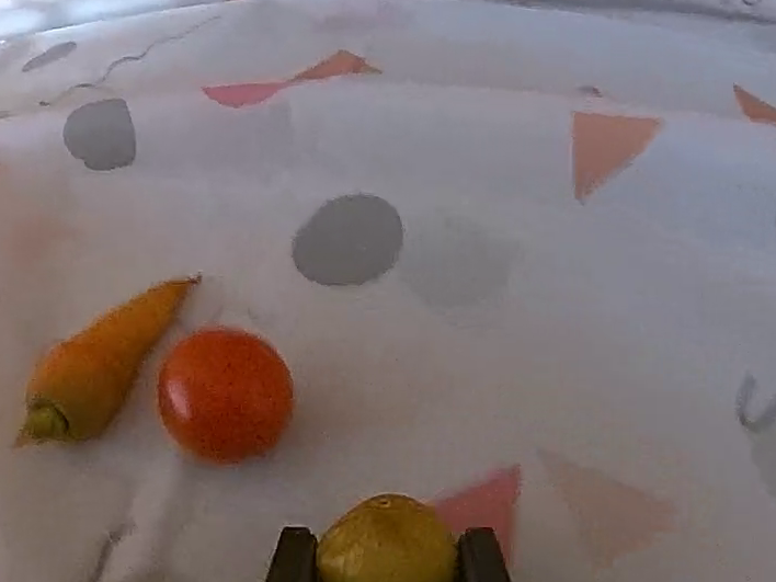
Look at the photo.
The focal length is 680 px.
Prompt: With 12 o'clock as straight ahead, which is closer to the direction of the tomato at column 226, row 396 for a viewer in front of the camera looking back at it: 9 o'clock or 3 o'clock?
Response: 3 o'clock

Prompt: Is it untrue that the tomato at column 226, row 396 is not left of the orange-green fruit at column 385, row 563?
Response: yes

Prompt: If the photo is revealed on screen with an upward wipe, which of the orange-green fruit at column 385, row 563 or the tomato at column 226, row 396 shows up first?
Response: the orange-green fruit

